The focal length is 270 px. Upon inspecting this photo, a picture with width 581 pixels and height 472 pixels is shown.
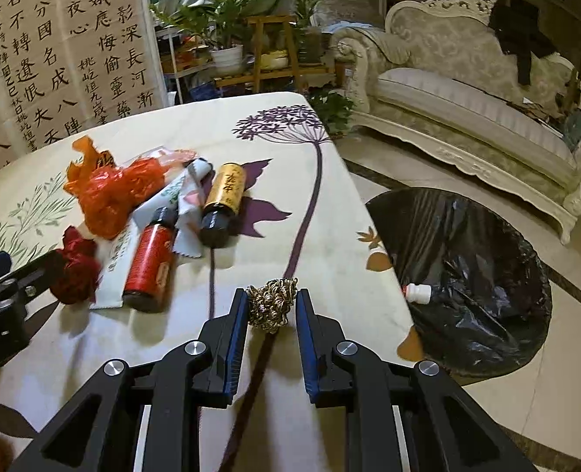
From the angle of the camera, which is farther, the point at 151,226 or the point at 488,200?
the point at 488,200

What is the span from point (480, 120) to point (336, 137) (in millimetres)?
845

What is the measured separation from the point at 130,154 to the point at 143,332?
0.810 feet

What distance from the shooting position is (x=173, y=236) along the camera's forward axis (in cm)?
16.2

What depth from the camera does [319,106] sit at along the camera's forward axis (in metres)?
1.327

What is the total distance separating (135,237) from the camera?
16.3cm

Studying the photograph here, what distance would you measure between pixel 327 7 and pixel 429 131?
2.180 meters

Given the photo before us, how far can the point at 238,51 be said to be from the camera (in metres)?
0.975

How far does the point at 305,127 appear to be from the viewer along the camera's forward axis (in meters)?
0.291

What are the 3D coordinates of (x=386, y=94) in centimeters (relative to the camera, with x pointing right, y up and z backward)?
(54.3, 77.9, -127.7)

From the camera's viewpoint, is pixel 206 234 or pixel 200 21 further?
pixel 200 21

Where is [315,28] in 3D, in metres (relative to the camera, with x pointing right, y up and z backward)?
(0.143, 1.006, -1.019)

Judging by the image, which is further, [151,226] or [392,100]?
[392,100]

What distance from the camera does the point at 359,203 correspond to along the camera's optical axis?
0.197 meters

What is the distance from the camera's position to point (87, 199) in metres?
0.150

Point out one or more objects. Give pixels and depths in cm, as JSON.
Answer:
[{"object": "floral-cloth tabletop", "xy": [337, 229], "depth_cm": 17.8}]

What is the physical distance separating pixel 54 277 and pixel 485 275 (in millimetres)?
464

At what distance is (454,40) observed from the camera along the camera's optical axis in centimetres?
123.0
